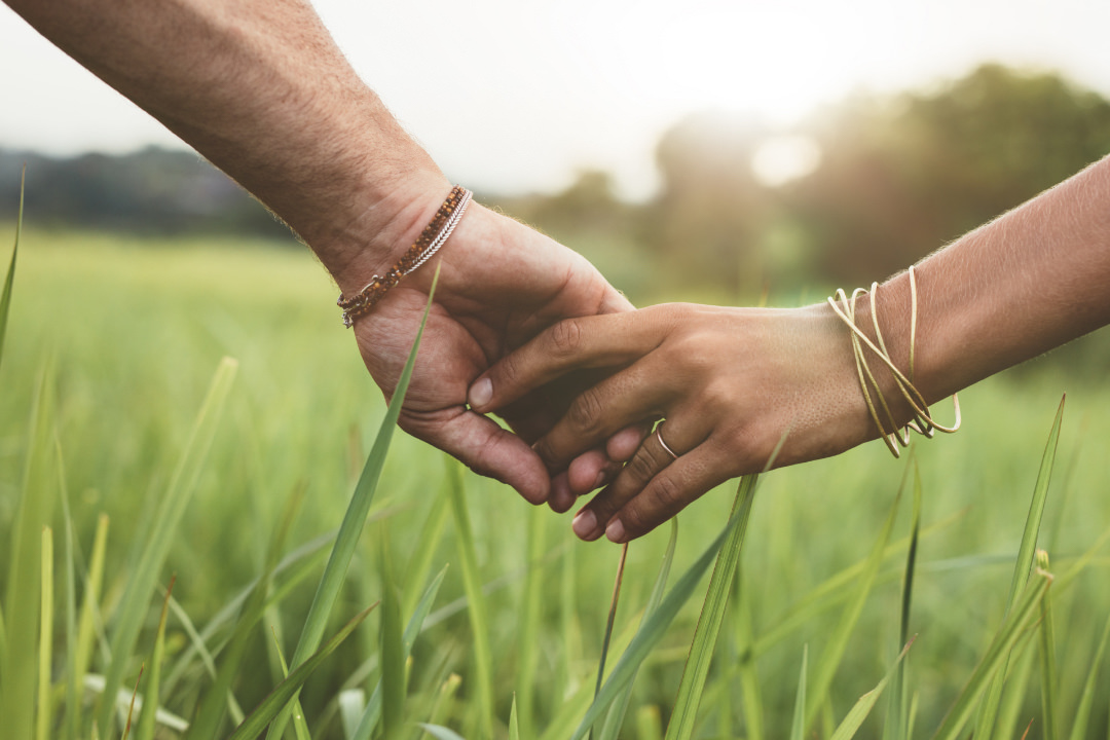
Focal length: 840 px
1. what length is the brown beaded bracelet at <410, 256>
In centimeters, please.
7.2
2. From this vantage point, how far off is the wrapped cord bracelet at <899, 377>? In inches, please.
11.5
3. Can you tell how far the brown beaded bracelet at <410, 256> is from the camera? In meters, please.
0.330
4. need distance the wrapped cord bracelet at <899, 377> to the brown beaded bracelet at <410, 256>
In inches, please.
7.4
